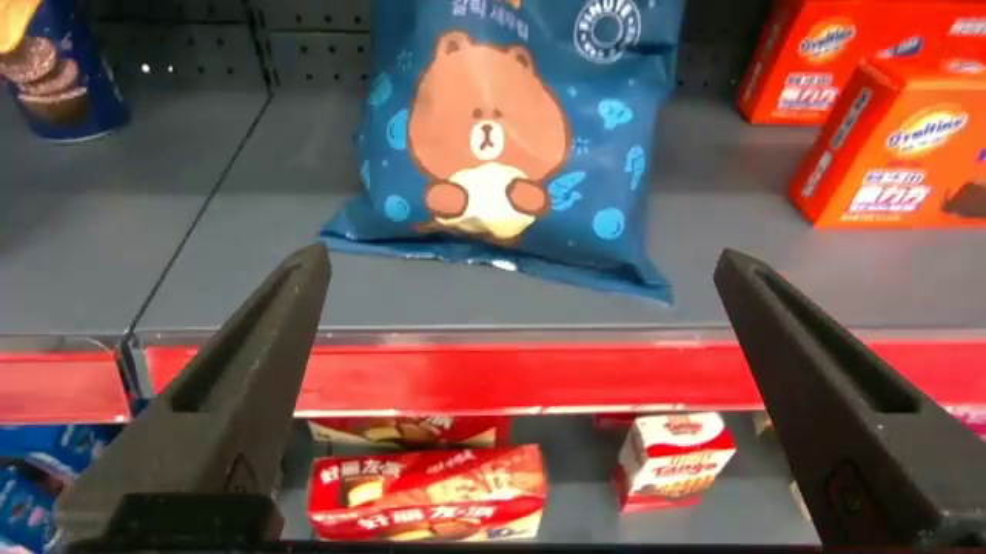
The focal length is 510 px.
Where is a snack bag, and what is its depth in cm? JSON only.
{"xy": [521, 86], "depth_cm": 22.8}
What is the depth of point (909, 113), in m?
0.265
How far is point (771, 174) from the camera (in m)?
0.362
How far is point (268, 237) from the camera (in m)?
0.289
